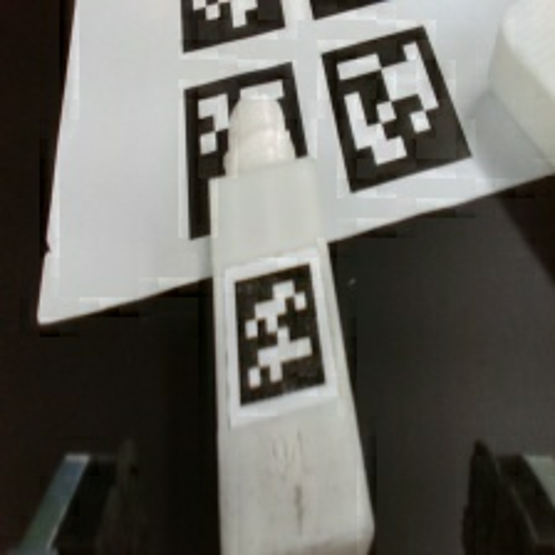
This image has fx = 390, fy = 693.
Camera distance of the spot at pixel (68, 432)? Roughly 5 inches
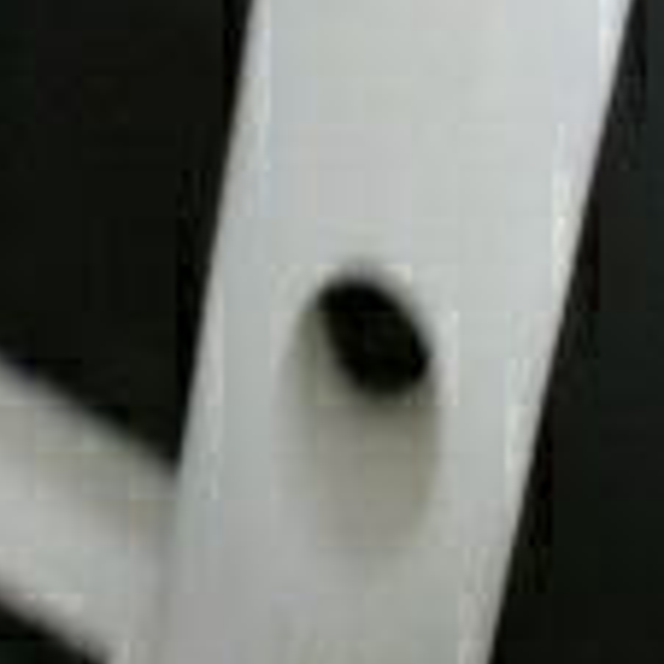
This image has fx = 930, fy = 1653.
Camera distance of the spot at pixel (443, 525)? Roughly 3 inches
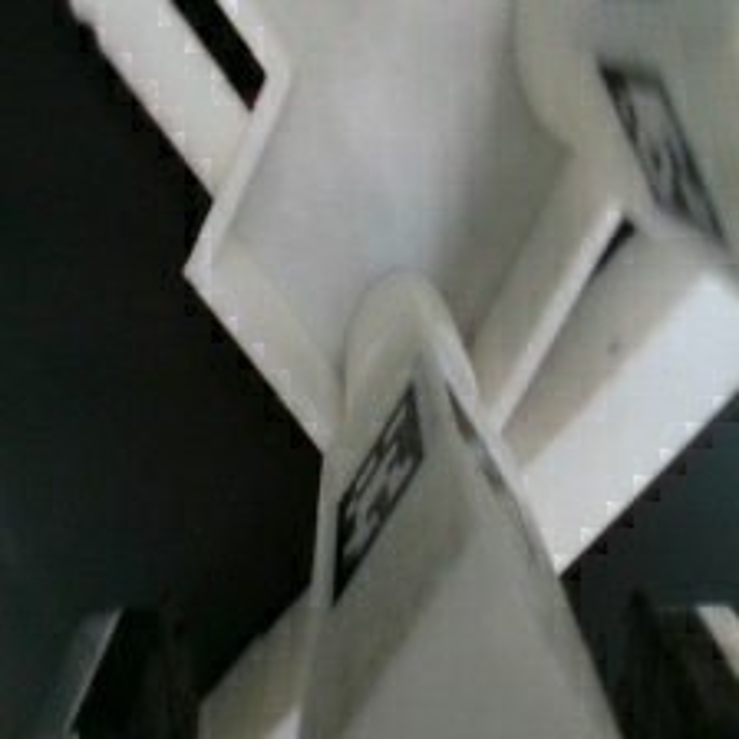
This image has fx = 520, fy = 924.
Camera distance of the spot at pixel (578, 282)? Roughly 5 inches
